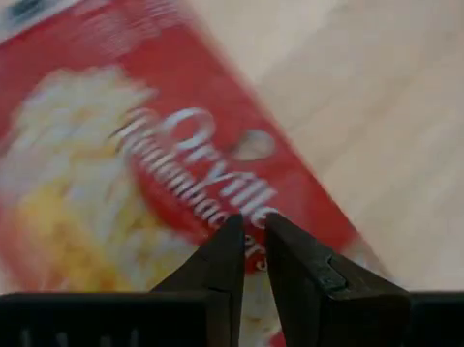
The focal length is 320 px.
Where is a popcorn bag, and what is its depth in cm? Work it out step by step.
Location: (104, 140)
Edge pixels: (16, 278), (253, 100)
Apparent size = sqrt((253 - 16)**2 + (278 - 100)**2) = 296 px
Physical size ~ 10.6 cm
Depth = focal length * physical size / apparent size = 320 * 10.6 / 296 = 11.5 cm
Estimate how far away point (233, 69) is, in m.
0.129
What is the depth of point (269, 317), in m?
0.111
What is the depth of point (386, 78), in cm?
14.1
